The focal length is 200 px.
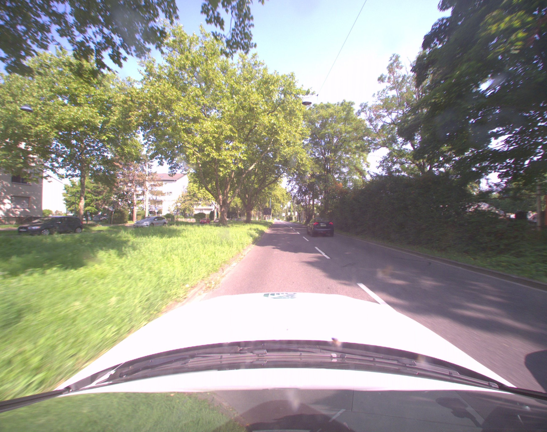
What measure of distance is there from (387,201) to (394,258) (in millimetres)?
4573

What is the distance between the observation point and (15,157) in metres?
15.3

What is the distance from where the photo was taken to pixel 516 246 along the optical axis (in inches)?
227

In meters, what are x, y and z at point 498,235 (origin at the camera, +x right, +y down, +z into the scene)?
(6.80, 0.63, 6.30)

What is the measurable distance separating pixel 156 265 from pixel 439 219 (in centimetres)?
985

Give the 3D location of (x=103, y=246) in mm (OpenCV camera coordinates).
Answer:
(-6008, 1089, 7069)

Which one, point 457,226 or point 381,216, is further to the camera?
point 381,216

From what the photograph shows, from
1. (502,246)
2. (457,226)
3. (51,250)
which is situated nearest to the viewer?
(51,250)

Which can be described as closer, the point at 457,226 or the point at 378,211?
the point at 457,226

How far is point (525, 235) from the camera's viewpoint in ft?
18.7

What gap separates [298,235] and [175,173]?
1793 cm

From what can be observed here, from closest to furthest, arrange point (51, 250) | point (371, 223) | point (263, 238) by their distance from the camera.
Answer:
point (51, 250)
point (371, 223)
point (263, 238)

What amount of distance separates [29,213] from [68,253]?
3088cm

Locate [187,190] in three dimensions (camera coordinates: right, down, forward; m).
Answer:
(-26.49, -7.10, 60.65)

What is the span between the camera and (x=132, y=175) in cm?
3650

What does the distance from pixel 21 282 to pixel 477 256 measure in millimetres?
11138

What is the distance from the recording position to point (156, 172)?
43912 mm

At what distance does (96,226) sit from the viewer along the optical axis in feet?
76.5

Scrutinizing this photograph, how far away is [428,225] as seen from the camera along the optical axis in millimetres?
8423

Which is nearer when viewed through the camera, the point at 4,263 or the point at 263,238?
the point at 4,263

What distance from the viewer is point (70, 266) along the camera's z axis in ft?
14.5

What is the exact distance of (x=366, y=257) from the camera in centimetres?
805

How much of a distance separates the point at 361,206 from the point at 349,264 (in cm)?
810
